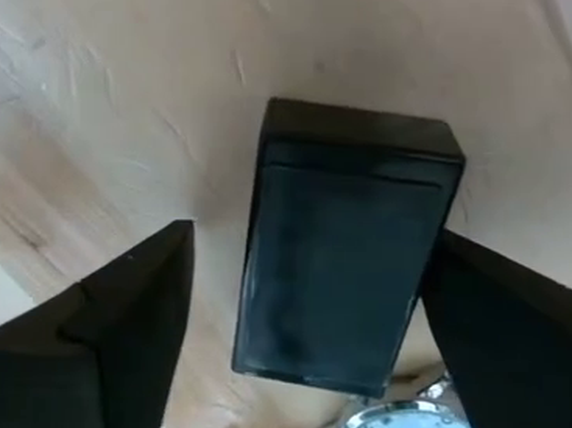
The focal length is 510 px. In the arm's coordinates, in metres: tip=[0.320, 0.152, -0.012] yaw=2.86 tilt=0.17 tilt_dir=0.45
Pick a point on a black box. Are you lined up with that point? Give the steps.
Black box: pixel (348, 248)
Where the gripper would land: (308, 244)
Error right in the image ≈ 0.007 m
Error up in the image ≈ 0.012 m
Image right, in the arm's axes = (cos(yaw), sin(yaw)) = (cos(2.86), sin(2.86)) = (-0.961, 0.278)
Image up, in the arm's axes = (-sin(yaw), cos(yaw)) = (-0.278, -0.961)
Move = error right * image right + error up * image up = 0.007 * (-0.961, 0.278) + 0.012 * (-0.278, -0.961) = (-0.010, -0.010) m
New position = tip + move = (0.320, 0.152) + (-0.010, -0.010) = (0.310, 0.142) m
Distance to move = sqrt((-0.010)^2 + (-0.010)^2) = 0.014 m
Lined up (within 0.02 m)? 0.014 < 0.02, so yes
